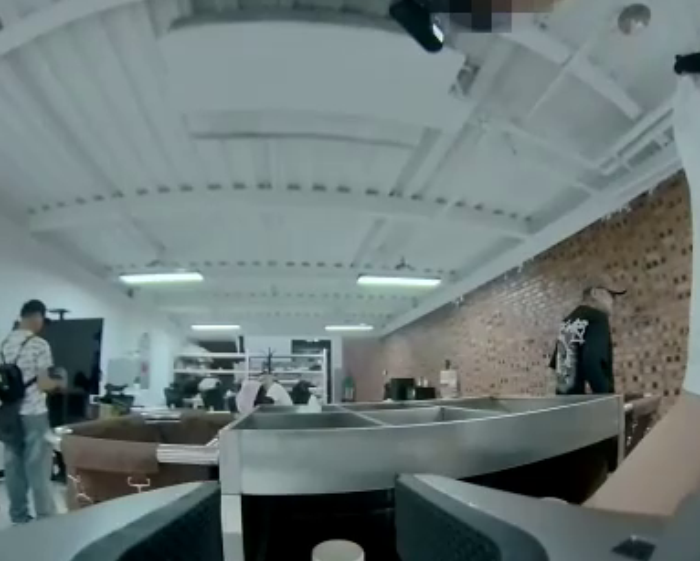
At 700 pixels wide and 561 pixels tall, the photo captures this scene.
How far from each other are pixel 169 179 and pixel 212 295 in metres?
2.71

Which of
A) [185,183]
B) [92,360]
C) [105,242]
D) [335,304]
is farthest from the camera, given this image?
[335,304]

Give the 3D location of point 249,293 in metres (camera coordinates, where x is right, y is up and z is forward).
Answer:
(-1.801, -0.191, 4.767)

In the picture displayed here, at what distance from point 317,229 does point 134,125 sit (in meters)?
2.18

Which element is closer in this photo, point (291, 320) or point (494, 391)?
point (494, 391)

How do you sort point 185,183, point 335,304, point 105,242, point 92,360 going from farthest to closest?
point 335,304
point 105,242
point 185,183
point 92,360

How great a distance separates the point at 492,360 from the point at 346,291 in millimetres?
2673

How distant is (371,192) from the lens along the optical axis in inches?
111.10

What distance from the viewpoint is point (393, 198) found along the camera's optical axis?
288.8 centimetres

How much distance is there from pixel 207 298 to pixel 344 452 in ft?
16.10

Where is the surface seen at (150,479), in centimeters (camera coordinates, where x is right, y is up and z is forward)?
(-25.5, -24.7, 23.6)

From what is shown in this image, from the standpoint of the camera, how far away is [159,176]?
2195 mm

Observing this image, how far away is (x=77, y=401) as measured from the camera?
164.9 cm

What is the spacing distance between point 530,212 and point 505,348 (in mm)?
1708

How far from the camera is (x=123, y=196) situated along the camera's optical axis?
7.520 ft

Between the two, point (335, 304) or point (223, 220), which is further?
point (335, 304)

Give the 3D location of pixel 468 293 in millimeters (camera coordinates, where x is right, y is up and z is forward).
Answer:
(1889, -157, 4316)

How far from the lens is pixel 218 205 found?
8.205ft

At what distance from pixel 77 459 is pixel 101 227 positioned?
11.759 ft

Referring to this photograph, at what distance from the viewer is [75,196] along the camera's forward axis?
2.07 metres

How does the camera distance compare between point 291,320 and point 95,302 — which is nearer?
point 95,302

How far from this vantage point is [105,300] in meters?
3.37

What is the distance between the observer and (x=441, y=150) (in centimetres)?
229.6
